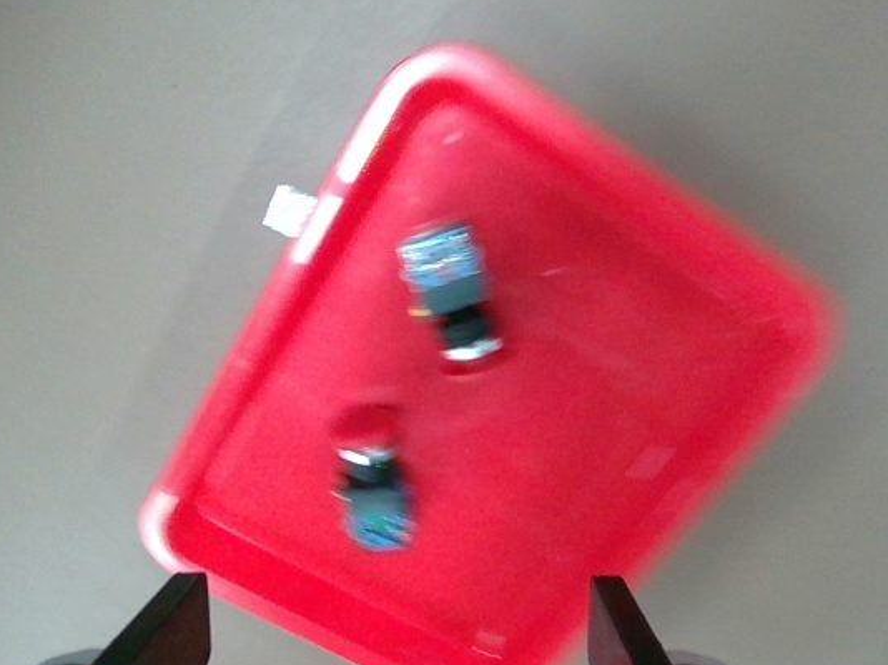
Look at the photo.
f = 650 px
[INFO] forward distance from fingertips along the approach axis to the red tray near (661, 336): 20 cm.
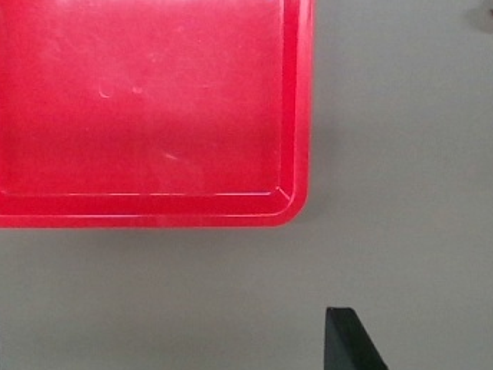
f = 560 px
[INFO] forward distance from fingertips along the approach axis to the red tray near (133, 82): 39 cm.
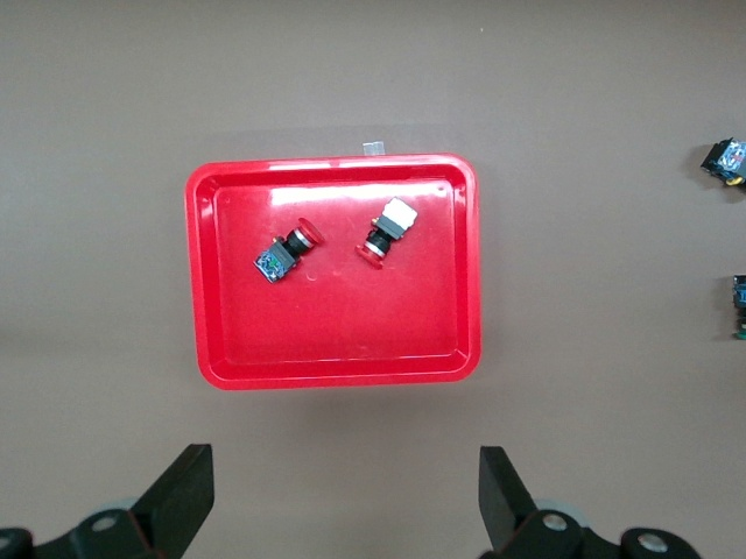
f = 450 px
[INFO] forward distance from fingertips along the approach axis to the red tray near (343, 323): 39 cm.
